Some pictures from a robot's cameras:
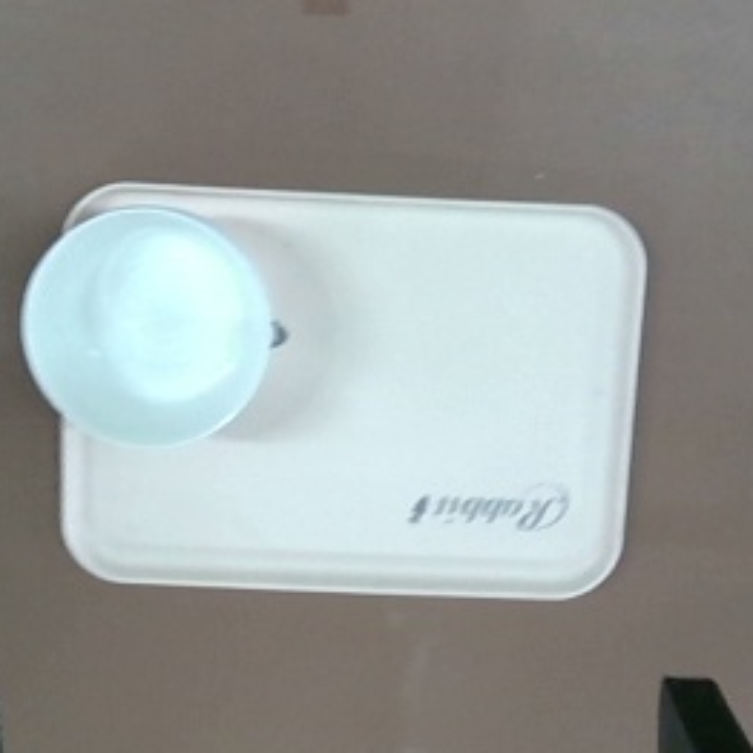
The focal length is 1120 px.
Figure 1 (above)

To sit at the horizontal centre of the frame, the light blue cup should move right.
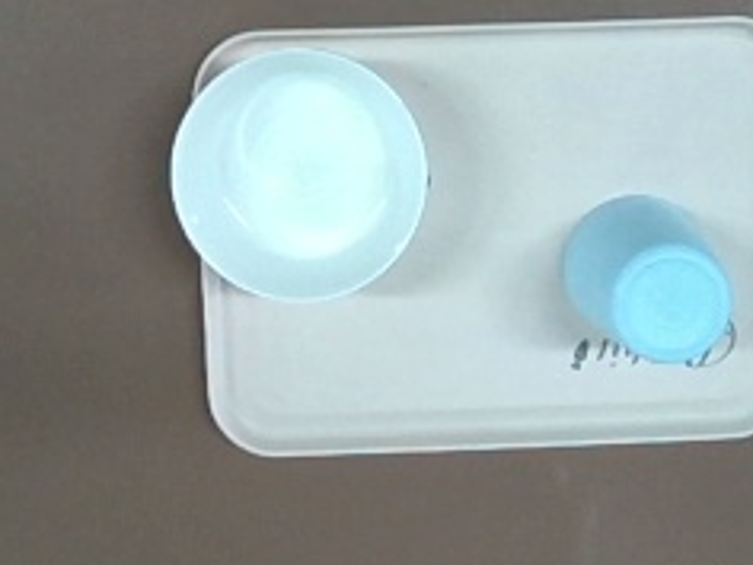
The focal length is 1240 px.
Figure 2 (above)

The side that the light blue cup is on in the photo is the right.
